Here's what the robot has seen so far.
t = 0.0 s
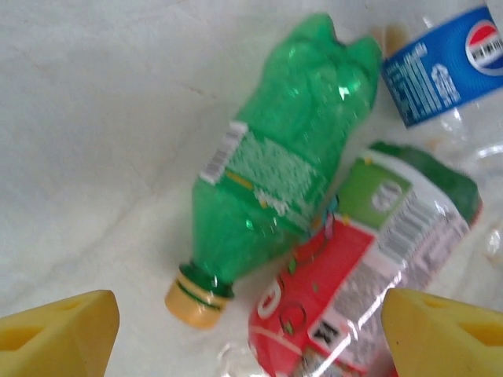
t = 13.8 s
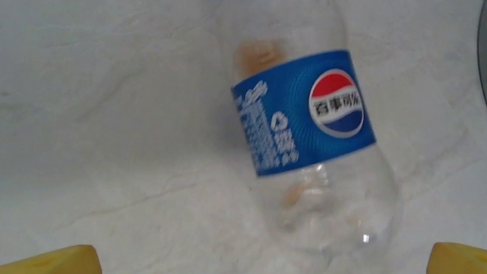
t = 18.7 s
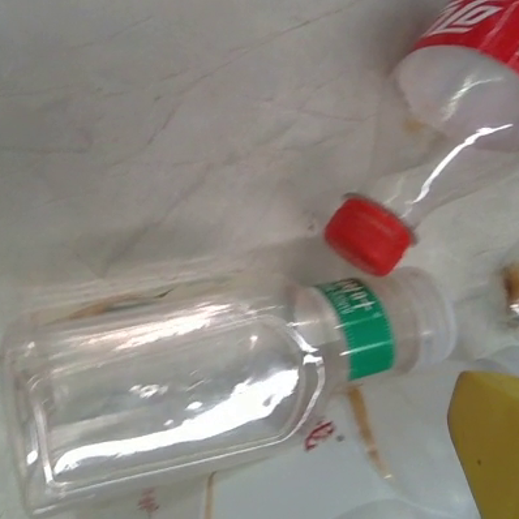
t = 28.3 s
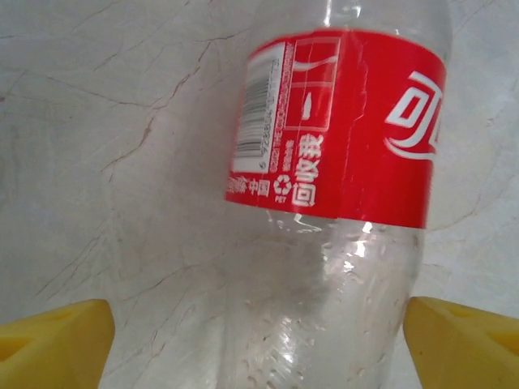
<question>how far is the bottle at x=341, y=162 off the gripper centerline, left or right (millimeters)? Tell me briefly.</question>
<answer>Close to 19 mm right.</answer>
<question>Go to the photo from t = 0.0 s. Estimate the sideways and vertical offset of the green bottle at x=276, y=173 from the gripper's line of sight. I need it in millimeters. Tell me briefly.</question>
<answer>Slide 12 mm right and 21 mm up.</answer>
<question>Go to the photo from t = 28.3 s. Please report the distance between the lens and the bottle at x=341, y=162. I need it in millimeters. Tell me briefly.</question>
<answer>It's about 74 mm away.</answer>
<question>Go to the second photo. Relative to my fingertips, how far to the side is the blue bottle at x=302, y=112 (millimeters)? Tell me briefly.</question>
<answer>My estimate is 16 mm right.</answer>
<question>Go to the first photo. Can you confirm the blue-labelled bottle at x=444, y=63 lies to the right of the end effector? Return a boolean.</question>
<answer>true</answer>
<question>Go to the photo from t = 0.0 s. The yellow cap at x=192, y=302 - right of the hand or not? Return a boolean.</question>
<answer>false</answer>
